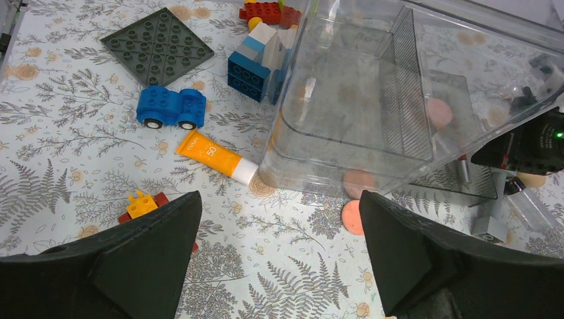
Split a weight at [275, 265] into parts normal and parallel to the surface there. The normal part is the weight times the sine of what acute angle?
Around 90 degrees.
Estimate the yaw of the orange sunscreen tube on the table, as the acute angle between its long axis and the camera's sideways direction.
Around 27 degrees.
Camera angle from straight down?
Around 25 degrees.
